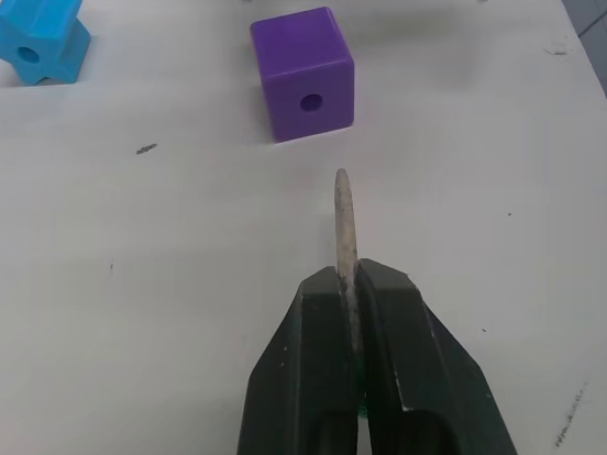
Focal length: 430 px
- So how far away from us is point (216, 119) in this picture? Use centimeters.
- 16 cm
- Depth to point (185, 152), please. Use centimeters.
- 15 cm
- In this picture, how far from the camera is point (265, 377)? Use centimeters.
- 7 cm
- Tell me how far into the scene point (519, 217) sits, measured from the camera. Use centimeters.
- 13 cm
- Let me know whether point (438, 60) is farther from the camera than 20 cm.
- no
